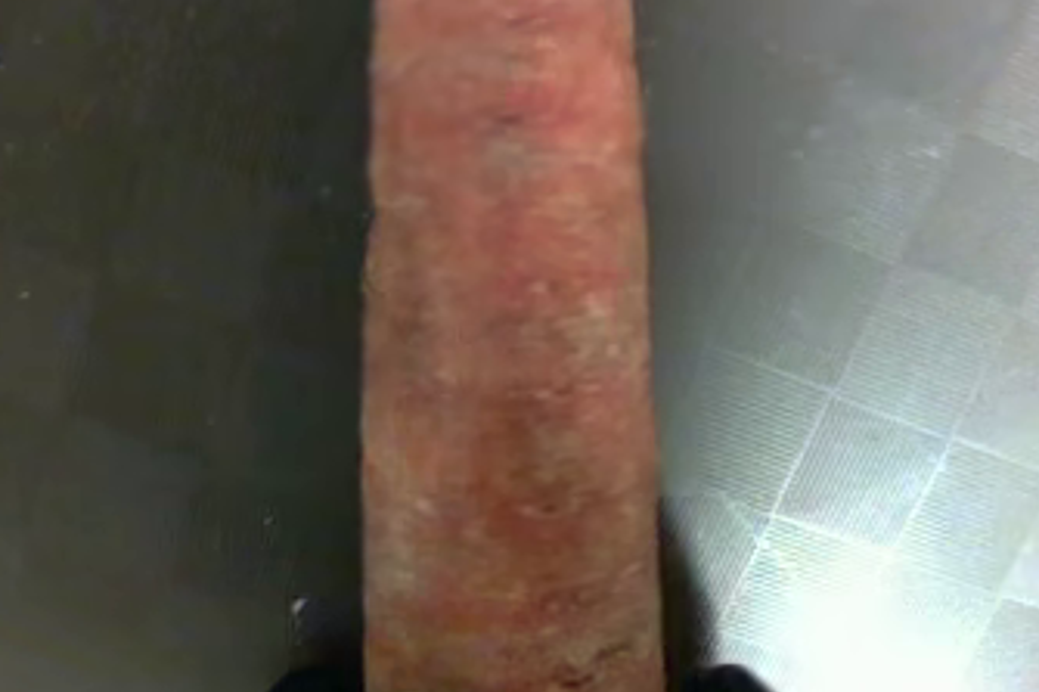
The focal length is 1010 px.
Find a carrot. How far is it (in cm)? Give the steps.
Pixel: (510, 442)
Edge pixels: (366, 367), (645, 352)
Size in pixels = √((645 - 366)² + (367 - 352)²) = 279 px
Actual size ≈ 2.0 cm
Distance = focal length · actual size / size in pixels = 1010 · 2.0 / 279 = 7.2 cm
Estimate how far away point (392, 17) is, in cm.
7.0
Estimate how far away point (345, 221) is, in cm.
8.4
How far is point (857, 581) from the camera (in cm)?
9.7
